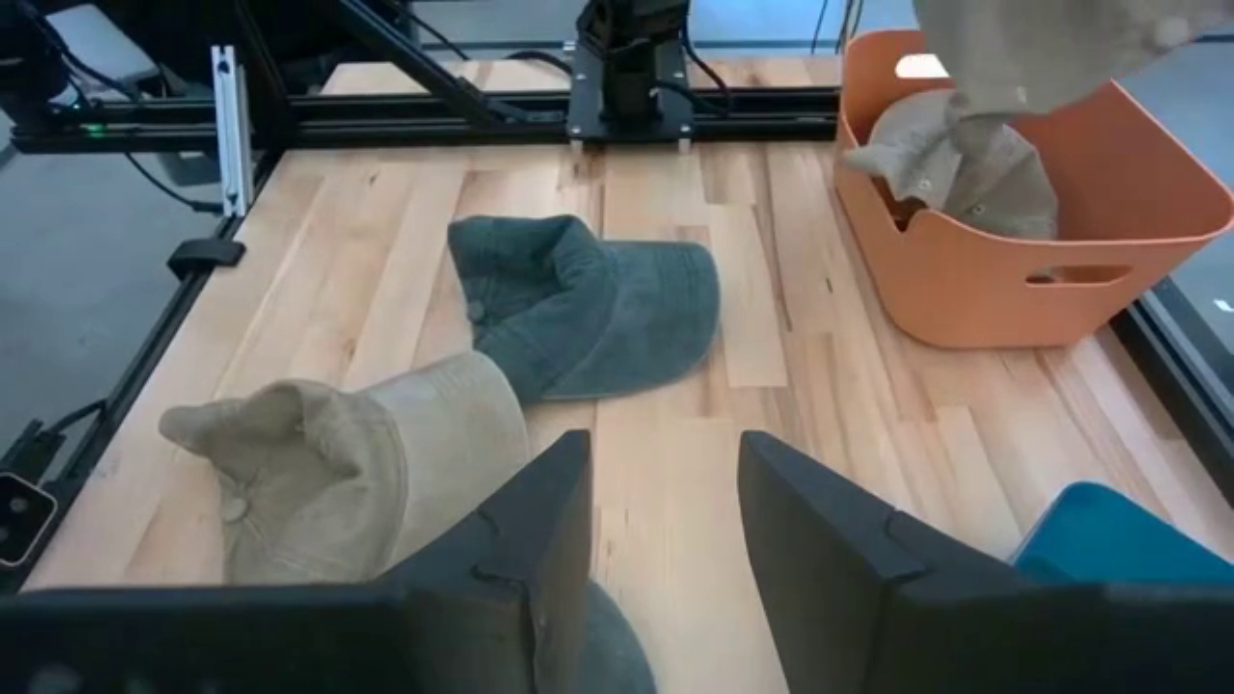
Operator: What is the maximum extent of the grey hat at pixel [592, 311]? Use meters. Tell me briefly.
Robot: Around 0.186 m long.
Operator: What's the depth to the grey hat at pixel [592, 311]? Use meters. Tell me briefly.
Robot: Around 0.421 m.
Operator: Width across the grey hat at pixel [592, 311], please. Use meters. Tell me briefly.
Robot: Around 0.126 m, I'd say.
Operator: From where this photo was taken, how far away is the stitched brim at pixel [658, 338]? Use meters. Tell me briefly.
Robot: Depth: 0.437 m.
